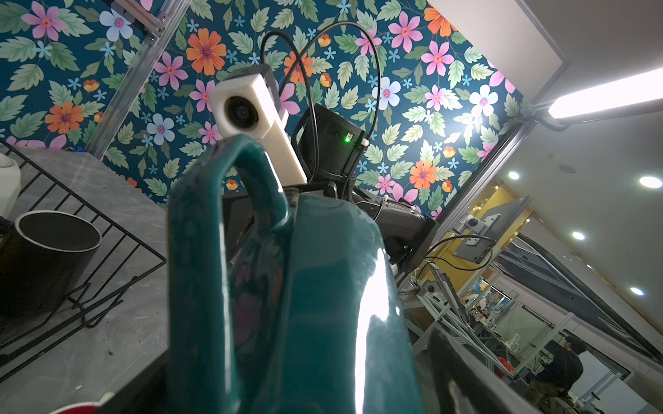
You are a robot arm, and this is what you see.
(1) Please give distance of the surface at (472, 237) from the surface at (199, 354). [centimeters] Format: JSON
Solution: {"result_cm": 82.5}
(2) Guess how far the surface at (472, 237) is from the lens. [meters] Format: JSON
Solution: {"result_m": 0.706}
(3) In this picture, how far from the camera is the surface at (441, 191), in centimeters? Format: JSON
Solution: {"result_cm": 76.1}
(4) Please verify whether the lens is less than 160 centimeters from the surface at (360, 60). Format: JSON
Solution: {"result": true}
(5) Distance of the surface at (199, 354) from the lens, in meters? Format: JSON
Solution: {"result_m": 0.051}
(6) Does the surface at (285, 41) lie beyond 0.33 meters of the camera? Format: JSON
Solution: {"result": true}
